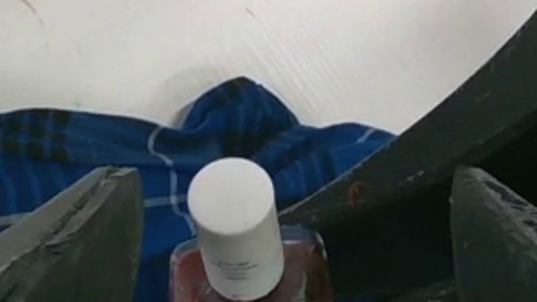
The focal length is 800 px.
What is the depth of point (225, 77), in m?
0.437
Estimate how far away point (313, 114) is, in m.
0.457
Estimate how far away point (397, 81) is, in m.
0.497
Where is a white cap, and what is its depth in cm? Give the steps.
Location: (234, 227)
Edge pixels: (197, 236), (278, 223)
Apparent size = sqrt((278 - 197)^2 + (236 - 223)^2) = 82 px
Physical size: about 1.5 cm
Depth = focal length * physical size / apparent size = 800 * 1.5 / 82 = 14.6 cm
